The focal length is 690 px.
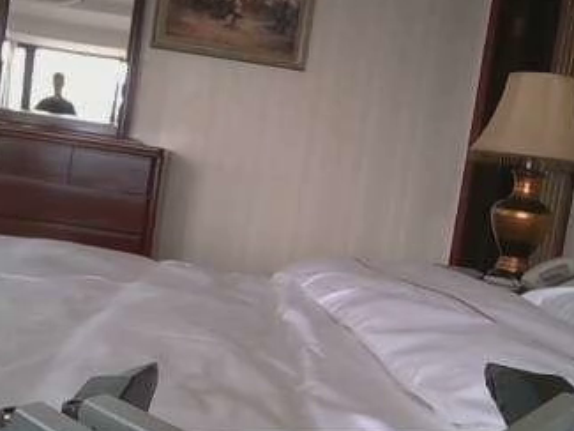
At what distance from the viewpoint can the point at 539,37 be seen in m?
3.546

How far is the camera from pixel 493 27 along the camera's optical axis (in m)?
3.582

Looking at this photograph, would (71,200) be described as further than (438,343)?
Yes

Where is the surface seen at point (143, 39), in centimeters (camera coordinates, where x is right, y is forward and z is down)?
(-72.7, 352.4, -89.5)

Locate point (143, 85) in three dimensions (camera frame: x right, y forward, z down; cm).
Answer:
(-73.3, 355.8, -66.7)

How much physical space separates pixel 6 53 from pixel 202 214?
4.125 feet

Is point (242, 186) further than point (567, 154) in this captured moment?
Yes

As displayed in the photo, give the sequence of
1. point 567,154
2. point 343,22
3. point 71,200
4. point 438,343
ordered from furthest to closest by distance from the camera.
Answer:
1. point 343,22
2. point 71,200
3. point 567,154
4. point 438,343

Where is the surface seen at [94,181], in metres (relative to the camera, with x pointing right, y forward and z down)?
(-0.860, 3.098, -0.154)

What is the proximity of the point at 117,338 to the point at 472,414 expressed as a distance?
0.425 m

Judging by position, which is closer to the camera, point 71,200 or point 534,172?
point 534,172

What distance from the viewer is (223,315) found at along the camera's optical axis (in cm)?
105.5

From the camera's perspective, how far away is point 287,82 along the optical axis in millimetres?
3627

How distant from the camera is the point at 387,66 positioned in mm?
3669

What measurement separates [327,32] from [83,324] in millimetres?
2961

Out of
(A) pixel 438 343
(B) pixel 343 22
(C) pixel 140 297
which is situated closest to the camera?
(A) pixel 438 343

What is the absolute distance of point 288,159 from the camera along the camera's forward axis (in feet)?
12.008

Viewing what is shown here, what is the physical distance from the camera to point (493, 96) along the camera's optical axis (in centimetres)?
360.9

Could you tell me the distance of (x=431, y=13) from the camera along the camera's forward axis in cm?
367.0

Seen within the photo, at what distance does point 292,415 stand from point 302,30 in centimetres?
311.7

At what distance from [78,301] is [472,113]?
10.072 feet

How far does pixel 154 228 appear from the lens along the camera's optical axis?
3171 mm

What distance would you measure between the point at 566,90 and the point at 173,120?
1974 mm
